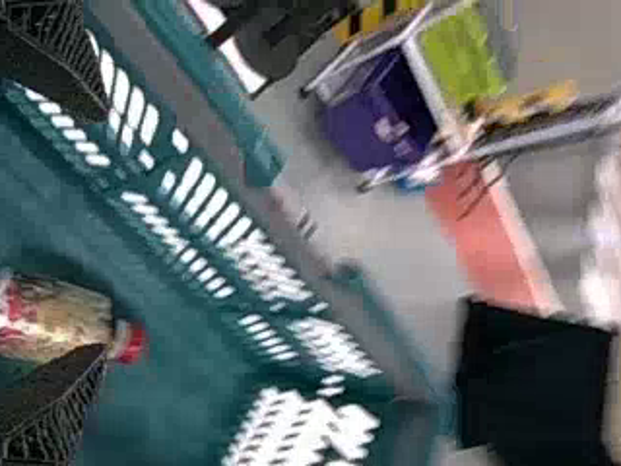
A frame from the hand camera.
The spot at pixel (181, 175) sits 11.8 inches from the camera.
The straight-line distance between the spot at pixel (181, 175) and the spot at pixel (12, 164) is 7.1 inches.
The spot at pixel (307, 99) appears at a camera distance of 75.0 inches.
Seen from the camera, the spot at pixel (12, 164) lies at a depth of 13.9 inches.
